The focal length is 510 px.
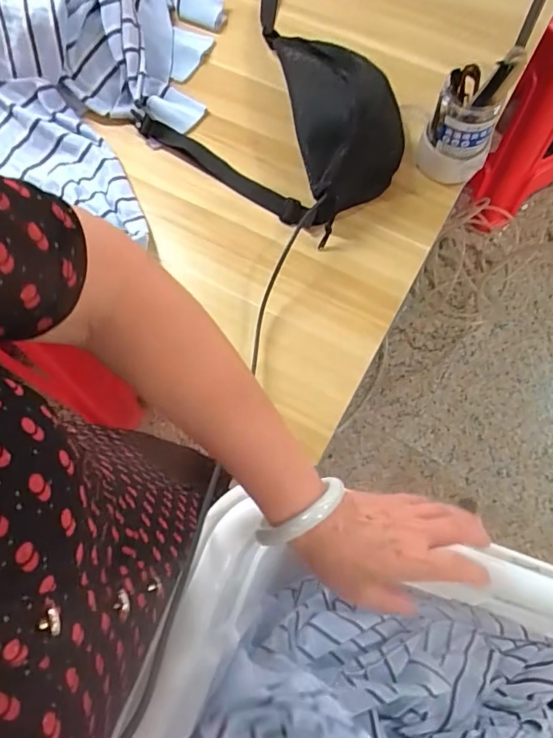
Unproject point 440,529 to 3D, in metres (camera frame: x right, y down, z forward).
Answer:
(0.114, 0.112, 0.358)

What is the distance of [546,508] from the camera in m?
1.207

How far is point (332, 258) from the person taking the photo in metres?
0.644

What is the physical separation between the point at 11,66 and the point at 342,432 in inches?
38.14

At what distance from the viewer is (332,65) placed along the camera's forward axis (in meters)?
0.670

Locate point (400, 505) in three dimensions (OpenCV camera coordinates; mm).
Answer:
(89, 98, 368)

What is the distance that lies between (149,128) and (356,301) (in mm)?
369

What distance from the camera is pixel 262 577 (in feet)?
2.363

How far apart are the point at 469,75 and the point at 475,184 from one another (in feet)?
2.759

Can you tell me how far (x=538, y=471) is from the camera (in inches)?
48.81

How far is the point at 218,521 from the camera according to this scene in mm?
415

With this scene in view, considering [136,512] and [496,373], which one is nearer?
[136,512]

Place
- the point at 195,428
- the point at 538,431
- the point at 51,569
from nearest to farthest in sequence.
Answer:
the point at 51,569 → the point at 195,428 → the point at 538,431

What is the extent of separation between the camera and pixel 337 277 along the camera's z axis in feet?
2.085

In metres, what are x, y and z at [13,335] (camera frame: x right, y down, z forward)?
(-0.125, -0.016, 0.245)

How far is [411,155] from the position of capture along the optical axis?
67.5cm

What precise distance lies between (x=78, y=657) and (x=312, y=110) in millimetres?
630

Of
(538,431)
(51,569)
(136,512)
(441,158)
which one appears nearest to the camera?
(51,569)

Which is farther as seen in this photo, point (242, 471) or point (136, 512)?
point (136, 512)

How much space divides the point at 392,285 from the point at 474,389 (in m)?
0.797

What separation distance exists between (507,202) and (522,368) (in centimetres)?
44.1

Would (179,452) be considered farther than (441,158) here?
Yes

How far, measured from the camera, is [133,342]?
27.5 cm
